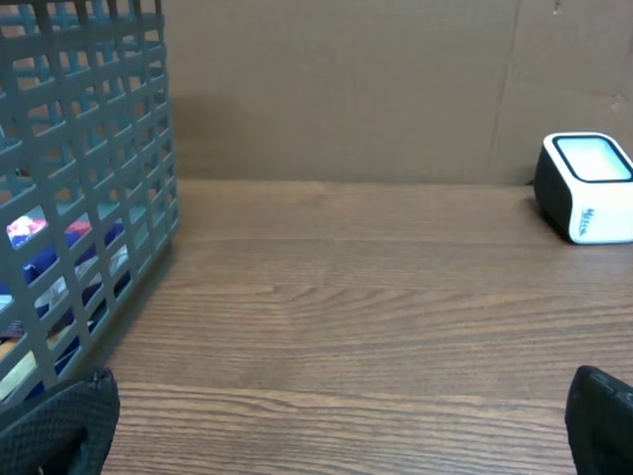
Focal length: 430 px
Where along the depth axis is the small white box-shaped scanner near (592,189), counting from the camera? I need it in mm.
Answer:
430 millimeters
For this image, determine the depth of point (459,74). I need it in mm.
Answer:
538 millimeters
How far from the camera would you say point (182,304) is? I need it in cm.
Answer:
39.1 centimeters
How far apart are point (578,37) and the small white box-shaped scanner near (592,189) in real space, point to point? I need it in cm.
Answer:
20.6 centimeters
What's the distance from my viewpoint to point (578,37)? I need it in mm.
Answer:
499 millimeters
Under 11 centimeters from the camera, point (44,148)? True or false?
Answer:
false
